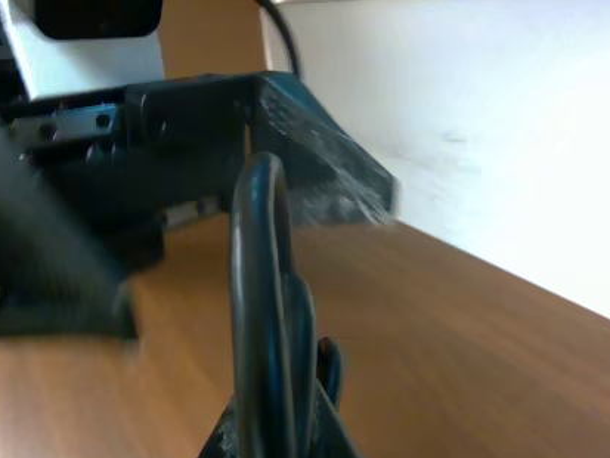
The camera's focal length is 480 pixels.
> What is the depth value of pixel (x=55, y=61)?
16.0 centimeters
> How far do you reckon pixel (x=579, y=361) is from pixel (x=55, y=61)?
56.6 centimeters
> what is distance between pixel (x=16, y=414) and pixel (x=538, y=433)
55.2 centimeters
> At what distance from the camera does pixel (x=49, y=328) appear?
11.3 centimeters
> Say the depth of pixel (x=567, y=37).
51.7 centimeters
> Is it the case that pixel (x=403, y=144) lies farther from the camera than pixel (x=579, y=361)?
Yes
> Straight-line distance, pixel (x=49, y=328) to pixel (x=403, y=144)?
72.4 centimeters
